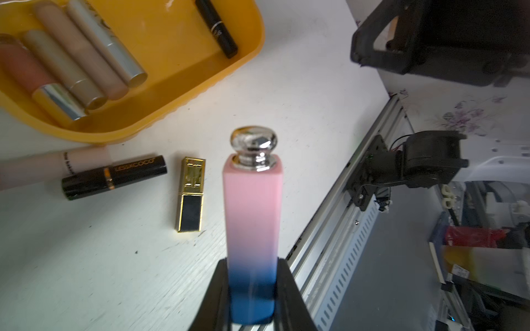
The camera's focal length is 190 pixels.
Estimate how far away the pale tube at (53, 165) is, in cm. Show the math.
True size ≈ 2.0 cm
Edge pixels: (51, 153), (56, 178)
Size in the image = √((56 − 51)² + (178 − 153)²) = 25 px
Depth = focal length × true size / size in the image = 190 × 2.0 / 25 = 15.2 cm
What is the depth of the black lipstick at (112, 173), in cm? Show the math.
True size ≈ 2.0 cm
Edge pixels: (110, 165), (116, 187)
Size in the image = √((116 − 110)² + (187 − 165)²) = 23 px
Depth = focal length × true size / size in the image = 190 × 2.0 / 23 = 16.5 cm
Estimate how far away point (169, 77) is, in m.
0.222
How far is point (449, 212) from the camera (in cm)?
69.9
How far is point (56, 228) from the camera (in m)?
0.158
